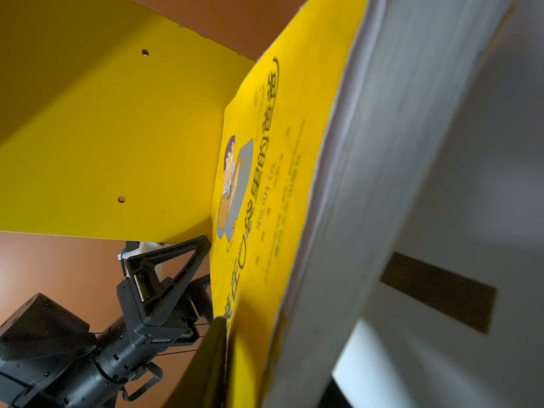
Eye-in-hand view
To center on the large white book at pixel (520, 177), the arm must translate right.
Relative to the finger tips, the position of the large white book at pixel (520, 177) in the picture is higher.
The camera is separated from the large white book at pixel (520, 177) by 2 inches.
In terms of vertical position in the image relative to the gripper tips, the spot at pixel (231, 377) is further down.
